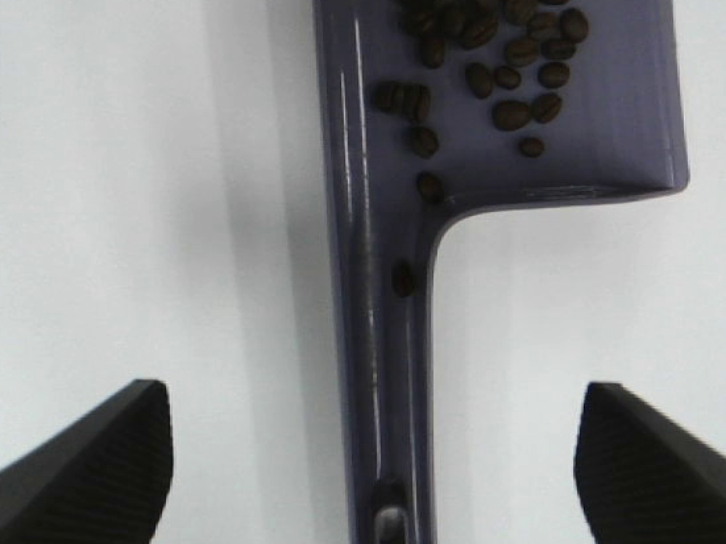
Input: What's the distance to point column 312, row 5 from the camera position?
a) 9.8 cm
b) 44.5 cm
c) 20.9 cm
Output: c)
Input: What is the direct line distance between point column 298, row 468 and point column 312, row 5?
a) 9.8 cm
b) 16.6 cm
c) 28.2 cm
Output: b)
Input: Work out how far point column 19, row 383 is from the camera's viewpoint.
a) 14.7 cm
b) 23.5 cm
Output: b)
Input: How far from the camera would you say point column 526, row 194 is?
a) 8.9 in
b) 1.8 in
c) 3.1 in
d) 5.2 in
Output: a)
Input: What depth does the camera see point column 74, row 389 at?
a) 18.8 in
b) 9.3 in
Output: b)
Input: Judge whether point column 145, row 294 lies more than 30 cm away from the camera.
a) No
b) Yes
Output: a)
